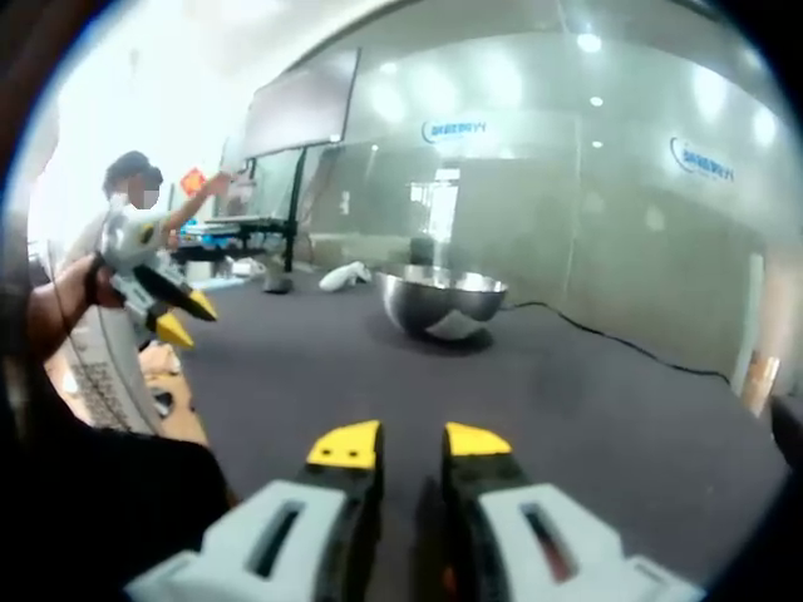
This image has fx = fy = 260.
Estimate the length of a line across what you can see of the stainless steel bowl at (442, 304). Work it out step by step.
Actual span: about 14.6 cm
Opposite edges: (381, 295), (495, 311)
Span in the image = sqrt((495 - 381)^2 + (311 - 295)^2) = 115 px
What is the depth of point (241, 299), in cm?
43.3
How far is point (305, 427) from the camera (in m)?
0.170
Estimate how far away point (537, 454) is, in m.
0.164
